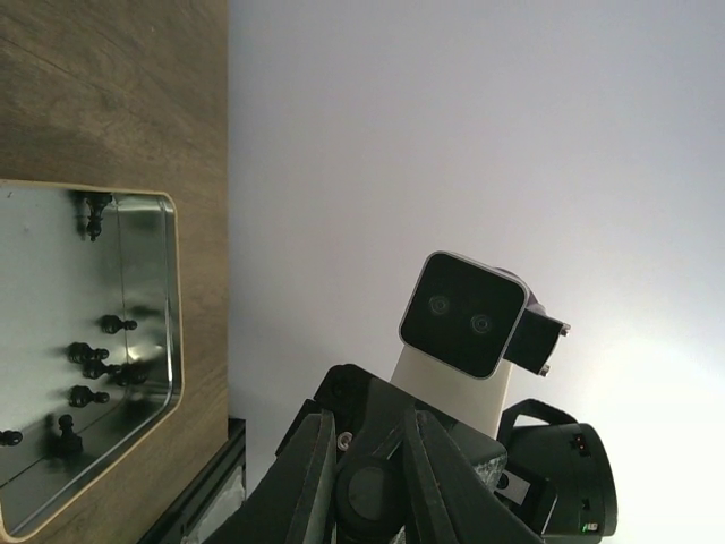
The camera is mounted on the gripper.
For pixel x=309, y=322 and pixel x=181, y=36, whose distance to the camera is larger?
pixel x=309, y=322

Distance from camera: which is greater, pixel x=67, y=176 or pixel x=383, y=278?
I think pixel x=383, y=278.

between pixel x=108, y=88 and pixel x=525, y=161 which is further from camera
That's pixel x=525, y=161.

Camera distance of pixel x=492, y=43?
Roughly 0.630 metres.

Estimate the true distance between pixel x=492, y=43 and pixel x=309, y=322.
Estimated: 0.487 metres.

